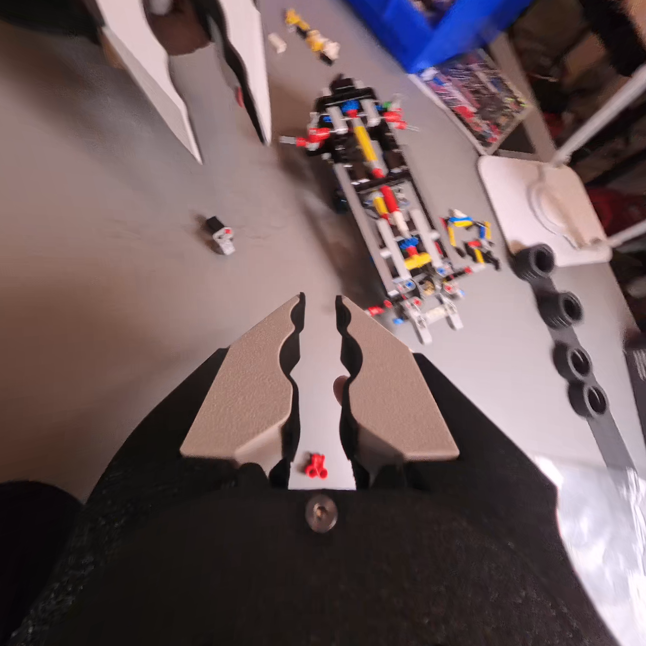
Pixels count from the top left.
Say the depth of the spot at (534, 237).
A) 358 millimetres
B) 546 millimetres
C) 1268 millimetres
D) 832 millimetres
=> A
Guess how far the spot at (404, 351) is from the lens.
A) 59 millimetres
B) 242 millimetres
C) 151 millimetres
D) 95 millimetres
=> D
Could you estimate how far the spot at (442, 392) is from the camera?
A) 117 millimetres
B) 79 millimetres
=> B
